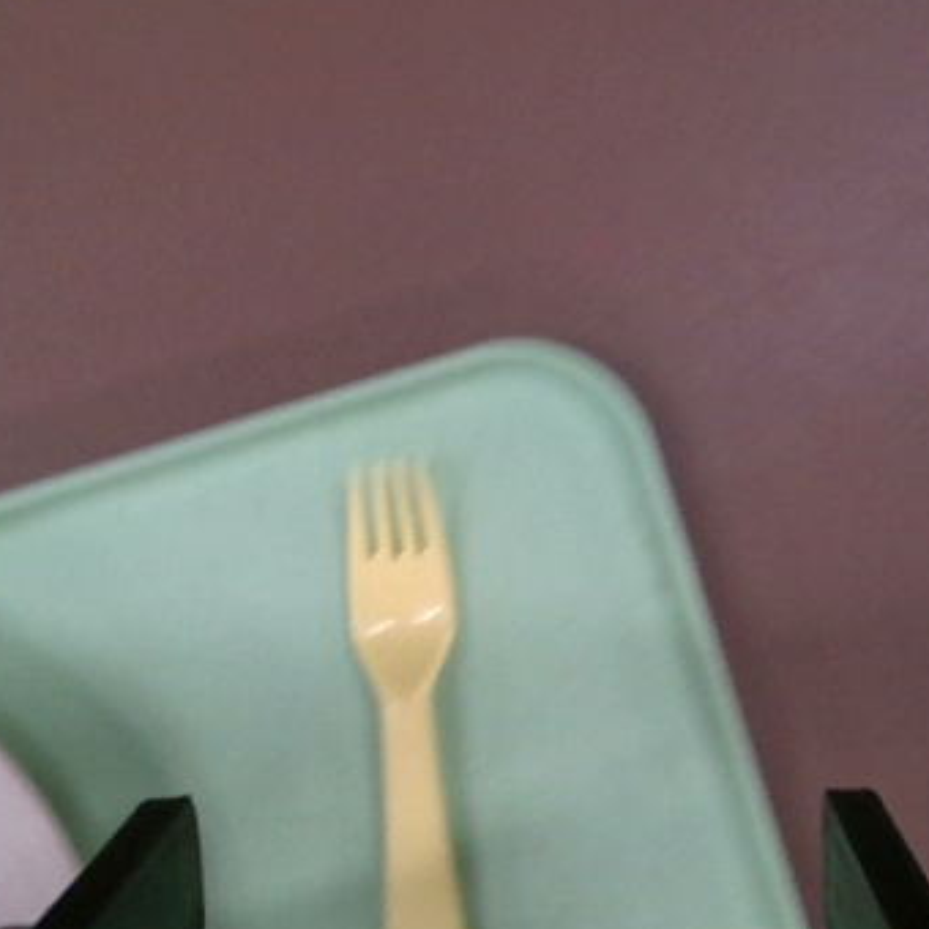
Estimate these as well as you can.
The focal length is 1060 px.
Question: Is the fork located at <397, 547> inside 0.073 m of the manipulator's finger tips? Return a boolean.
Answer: False

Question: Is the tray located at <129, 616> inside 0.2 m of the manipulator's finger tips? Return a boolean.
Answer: True

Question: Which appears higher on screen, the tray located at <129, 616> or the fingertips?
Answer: The tray located at <129, 616>

